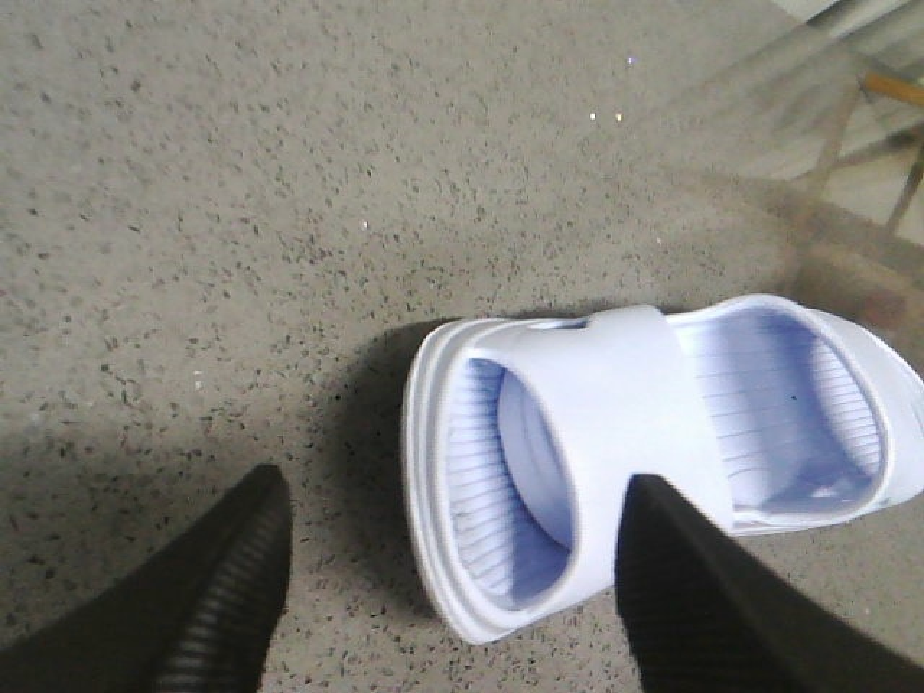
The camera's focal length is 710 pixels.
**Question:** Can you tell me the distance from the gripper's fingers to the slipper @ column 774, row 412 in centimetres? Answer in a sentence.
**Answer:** The Euclidean distance from the gripper fingertips to the slipper @ column 774, row 412 is 24.0 centimeters.

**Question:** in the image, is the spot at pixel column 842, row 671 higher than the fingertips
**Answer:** No.

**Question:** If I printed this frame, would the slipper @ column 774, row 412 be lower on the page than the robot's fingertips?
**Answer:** No.

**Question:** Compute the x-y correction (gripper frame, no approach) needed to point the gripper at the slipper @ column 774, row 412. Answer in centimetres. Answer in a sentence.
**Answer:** To center the slipper @ column 774, row 412 on the tool axis, the gripper moves 13.9 centimeters right and 7.7 centimeters down.

